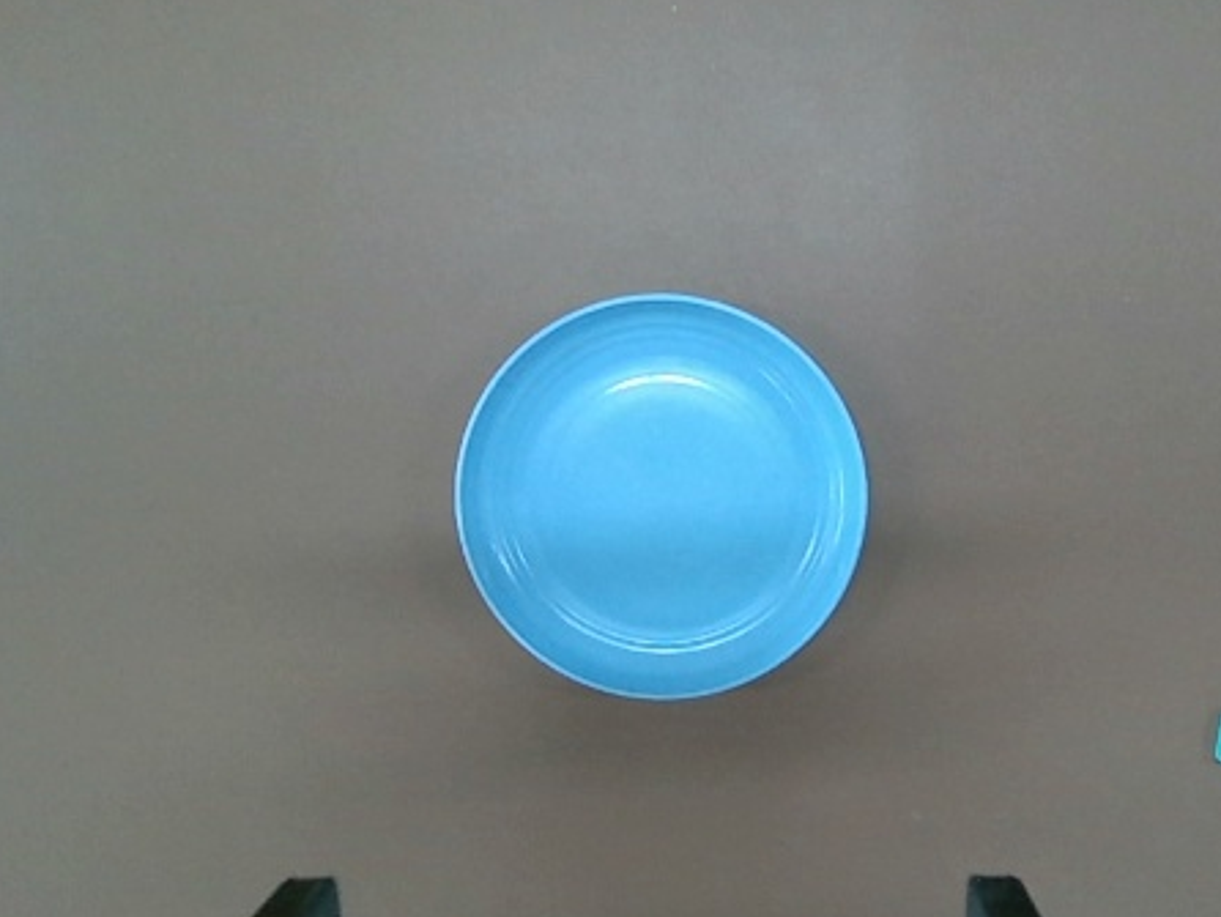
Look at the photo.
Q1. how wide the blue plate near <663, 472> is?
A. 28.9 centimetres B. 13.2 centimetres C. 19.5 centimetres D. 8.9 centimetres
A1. C

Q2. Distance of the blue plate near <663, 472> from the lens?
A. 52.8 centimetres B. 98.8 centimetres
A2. A

